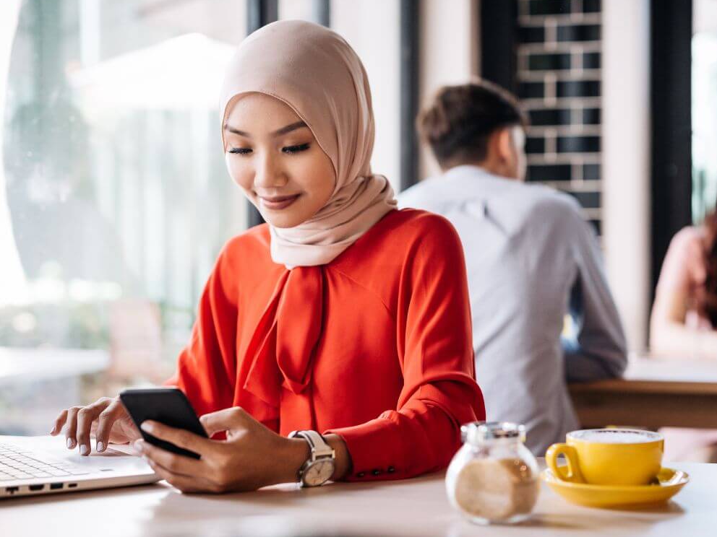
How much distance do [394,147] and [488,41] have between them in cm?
64

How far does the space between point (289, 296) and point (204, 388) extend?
8.3 inches

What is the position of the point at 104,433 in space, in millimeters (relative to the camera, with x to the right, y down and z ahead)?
(-316, 205, 1214)

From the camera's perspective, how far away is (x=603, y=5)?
4.03m

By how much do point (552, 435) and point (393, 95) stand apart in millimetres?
2060

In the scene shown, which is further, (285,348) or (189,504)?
(285,348)

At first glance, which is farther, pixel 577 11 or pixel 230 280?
pixel 577 11

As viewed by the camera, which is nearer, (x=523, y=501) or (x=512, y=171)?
(x=523, y=501)

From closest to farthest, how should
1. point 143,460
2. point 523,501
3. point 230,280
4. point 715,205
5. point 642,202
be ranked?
point 523,501, point 143,460, point 230,280, point 715,205, point 642,202

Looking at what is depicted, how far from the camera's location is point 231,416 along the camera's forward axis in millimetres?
1051

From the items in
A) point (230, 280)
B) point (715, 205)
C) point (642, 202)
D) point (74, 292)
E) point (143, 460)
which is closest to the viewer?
point (143, 460)

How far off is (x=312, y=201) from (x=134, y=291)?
1.15m

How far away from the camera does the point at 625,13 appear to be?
4.00 metres

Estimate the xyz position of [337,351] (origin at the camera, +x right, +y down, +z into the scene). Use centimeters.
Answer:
(-3, 11, 135)

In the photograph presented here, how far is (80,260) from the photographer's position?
2067mm

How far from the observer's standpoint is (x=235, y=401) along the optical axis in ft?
4.69

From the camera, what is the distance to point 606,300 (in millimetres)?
2416

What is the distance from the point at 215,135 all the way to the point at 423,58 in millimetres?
1671

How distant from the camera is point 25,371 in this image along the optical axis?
1.88 m

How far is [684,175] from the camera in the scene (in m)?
3.98

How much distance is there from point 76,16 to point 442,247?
1.15 meters

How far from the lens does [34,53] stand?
1.88 metres

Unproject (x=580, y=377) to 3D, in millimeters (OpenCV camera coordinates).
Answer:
(548, 269, 2447)
